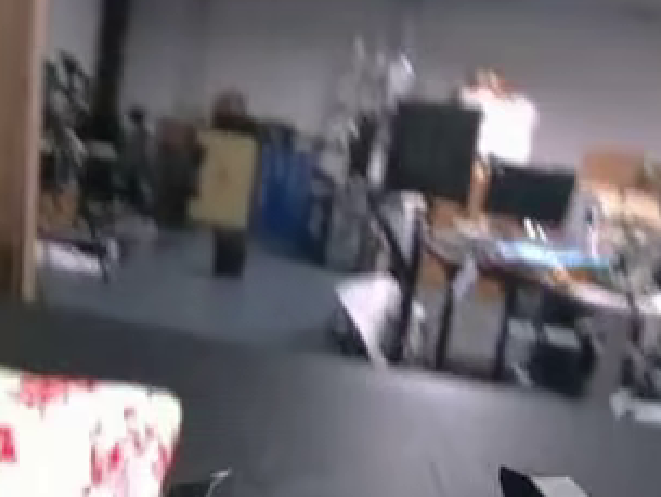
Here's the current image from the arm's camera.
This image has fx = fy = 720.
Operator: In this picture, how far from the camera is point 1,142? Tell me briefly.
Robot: Point 1,142 has a depth from the camera of 161 cm.
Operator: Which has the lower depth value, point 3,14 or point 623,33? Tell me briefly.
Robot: Between point 3,14 and point 623,33, the lens is nearest to point 3,14.
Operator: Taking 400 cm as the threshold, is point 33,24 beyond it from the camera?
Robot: no
